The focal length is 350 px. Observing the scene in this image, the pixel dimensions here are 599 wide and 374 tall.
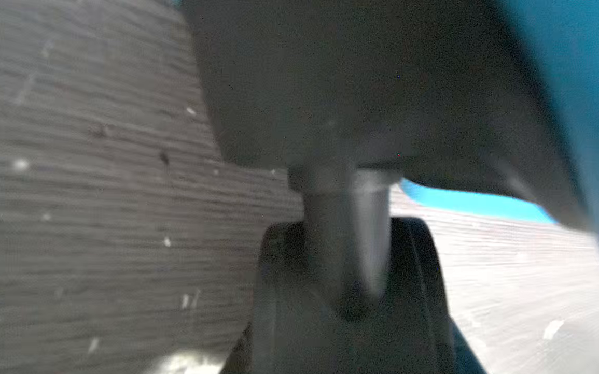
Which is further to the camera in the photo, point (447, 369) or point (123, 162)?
point (123, 162)

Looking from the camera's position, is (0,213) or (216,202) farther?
(216,202)

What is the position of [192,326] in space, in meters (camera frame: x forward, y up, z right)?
(0.110, -0.036, -0.029)

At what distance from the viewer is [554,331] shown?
317 millimetres

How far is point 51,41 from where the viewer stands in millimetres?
81

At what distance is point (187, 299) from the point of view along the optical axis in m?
0.11

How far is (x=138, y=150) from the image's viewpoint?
0.310ft

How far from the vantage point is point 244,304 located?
0.389 feet

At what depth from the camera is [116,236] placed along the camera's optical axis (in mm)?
95

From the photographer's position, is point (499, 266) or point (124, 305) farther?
point (499, 266)

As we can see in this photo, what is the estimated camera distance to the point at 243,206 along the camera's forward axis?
0.11m

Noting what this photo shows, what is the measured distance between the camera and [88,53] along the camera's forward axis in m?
0.09

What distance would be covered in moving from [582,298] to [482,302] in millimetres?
255

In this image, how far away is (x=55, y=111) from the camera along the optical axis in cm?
8.4

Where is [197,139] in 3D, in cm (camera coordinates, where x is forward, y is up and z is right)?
(10.2, 1.3, -2.8)

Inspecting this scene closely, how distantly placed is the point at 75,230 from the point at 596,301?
55.6cm

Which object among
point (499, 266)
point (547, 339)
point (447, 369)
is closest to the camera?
point (447, 369)

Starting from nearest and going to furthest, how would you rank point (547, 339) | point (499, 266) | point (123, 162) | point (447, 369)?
point (447, 369)
point (123, 162)
point (499, 266)
point (547, 339)

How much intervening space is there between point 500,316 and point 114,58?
0.875 ft

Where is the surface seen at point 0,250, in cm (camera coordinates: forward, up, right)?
(8.3, -1.2, -6.1)

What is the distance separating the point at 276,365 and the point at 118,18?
0.08m

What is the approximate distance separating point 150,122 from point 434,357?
0.08 meters

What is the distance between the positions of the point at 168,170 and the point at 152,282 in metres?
0.03
